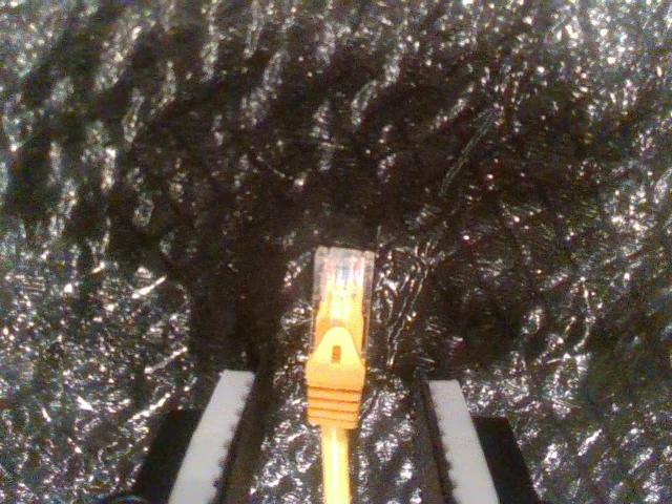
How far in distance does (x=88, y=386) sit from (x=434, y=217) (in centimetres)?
8.2

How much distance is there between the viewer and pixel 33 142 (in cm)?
11.2

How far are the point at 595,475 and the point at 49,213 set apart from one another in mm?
140

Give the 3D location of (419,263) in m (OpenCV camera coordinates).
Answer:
(0.015, 0.003, 0.130)

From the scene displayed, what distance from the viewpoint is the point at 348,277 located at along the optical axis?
126 millimetres

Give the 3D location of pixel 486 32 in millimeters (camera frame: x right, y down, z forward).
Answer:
(24, -37, 109)

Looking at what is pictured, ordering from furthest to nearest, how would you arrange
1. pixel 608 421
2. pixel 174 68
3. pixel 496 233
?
pixel 608 421 → pixel 496 233 → pixel 174 68

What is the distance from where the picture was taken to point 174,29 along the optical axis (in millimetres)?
106

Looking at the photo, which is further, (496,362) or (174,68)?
(496,362)

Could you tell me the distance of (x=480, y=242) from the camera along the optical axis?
12.9cm

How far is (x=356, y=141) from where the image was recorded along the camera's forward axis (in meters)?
0.116

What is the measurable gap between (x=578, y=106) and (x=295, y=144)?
0.052 m

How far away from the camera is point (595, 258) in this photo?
13.3cm

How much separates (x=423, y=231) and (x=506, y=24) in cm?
4.0

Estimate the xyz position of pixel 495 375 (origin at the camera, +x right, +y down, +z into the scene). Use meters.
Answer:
(0.034, 0.029, 0.146)

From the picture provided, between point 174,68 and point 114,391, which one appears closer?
point 174,68

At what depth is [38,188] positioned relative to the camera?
0.380 ft

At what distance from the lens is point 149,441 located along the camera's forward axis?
14.7 centimetres

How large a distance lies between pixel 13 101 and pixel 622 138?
10.8 cm

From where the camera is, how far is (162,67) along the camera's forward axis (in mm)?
108

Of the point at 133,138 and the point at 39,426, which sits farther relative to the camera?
the point at 39,426

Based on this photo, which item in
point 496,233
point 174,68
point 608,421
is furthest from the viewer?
point 608,421

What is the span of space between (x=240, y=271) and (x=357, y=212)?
0.086 ft
